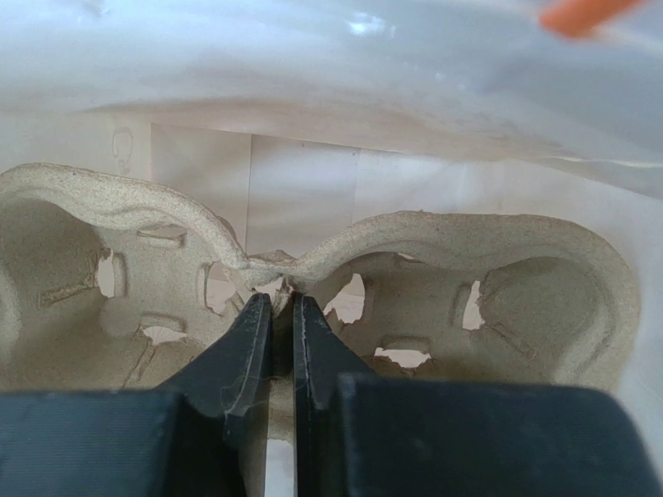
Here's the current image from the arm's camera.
[request] the depth at the point at 210,367? Round it. Reply in plain English.
[reply] The point at 210,367 lies at roughly 0.08 metres from the camera.
[request] Need to know the nearer one: the point at 169,334 or the point at 541,228. Reply in plain English.
[reply] Of the two, the point at 169,334 and the point at 541,228, the one nearest the camera is the point at 541,228.
[request] I need the actual distance from the point at 236,431 to the point at 169,334, not the on-screen one. Round it. Reply in plain English.
[reply] The segment joining the point at 236,431 and the point at 169,334 has a length of 0.15 metres.
[request] How far from the camera would you say the point at 133,331 is? Round it. Reply in plain English.
[reply] The distance between the lens and the point at 133,331 is 0.19 metres.
[request] The point at 80,292 vs the point at 236,431, which is nearer the lens? Reply in plain English.
[reply] In this photo, of the point at 80,292 and the point at 236,431, the one closer to the camera is the point at 236,431.
[request] Not the pixel distance, the real one: how far is the point at 133,331 from the point at 80,292? Round it. Reply in plain English.
[reply] The point at 133,331 and the point at 80,292 are 0.03 metres apart.
[request] Can you measure the point at 210,367 to the point at 541,228? Round it. Reply in plain English.
[reply] The point at 210,367 and the point at 541,228 are 0.09 metres apart.
